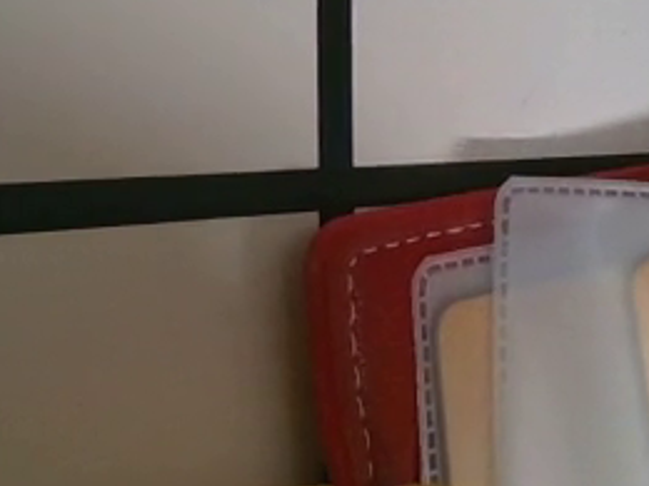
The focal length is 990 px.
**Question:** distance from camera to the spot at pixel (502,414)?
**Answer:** The z-distance from the camera to the spot at pixel (502,414) is 10.0 cm.

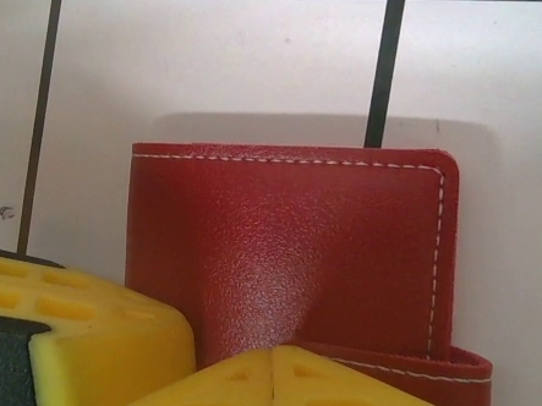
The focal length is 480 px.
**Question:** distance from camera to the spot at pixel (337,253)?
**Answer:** The z-distance from the camera to the spot at pixel (337,253) is 9.7 cm.

